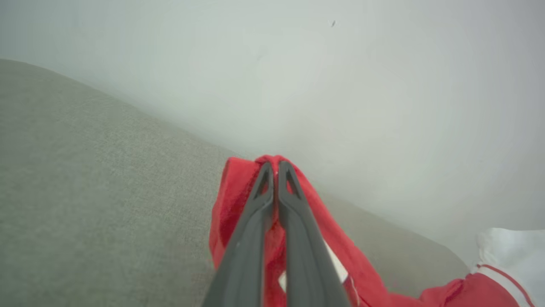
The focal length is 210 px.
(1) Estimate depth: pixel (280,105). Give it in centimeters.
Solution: About 44.0cm from the camera.
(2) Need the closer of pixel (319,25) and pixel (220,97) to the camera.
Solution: Pixel (319,25) sits closer.
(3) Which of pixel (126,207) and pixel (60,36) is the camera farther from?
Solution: pixel (60,36)
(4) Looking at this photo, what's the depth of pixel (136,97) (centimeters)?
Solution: It's about 42.3cm away.
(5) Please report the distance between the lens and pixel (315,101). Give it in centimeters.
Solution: About 43.7cm.
